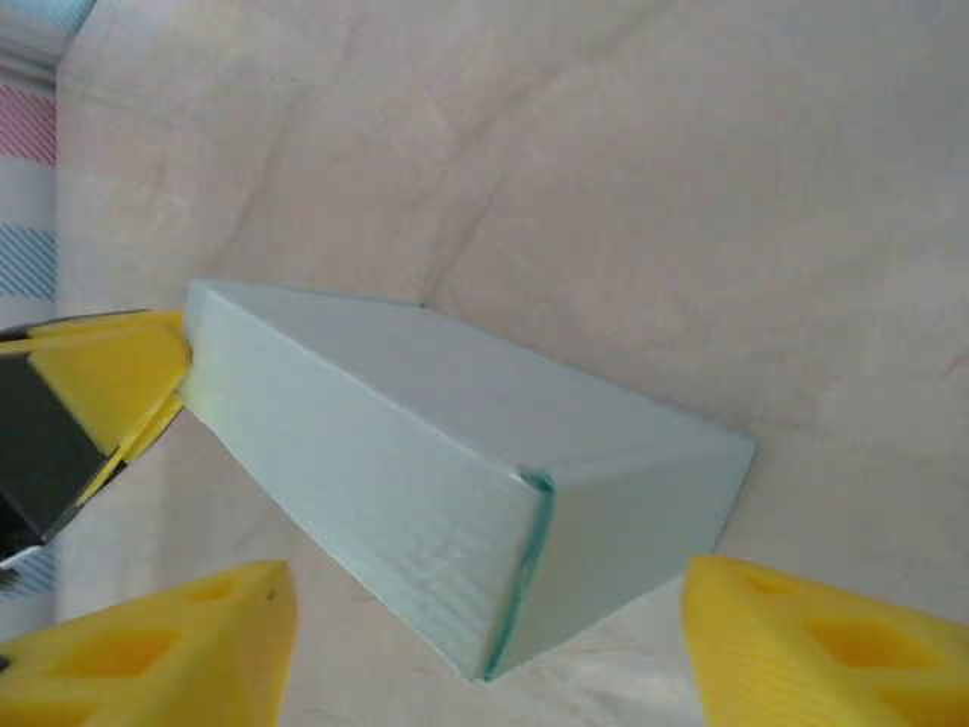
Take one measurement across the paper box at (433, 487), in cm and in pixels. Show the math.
True size ≈ 15.4 cm
Opposite edges: (184, 387), (666, 580)
Apparent size = sqrt((666 - 184)^2 + (580 - 387)^2) = 519 px
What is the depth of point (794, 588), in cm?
7.8
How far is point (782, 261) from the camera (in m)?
0.168
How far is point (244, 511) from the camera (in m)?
0.371
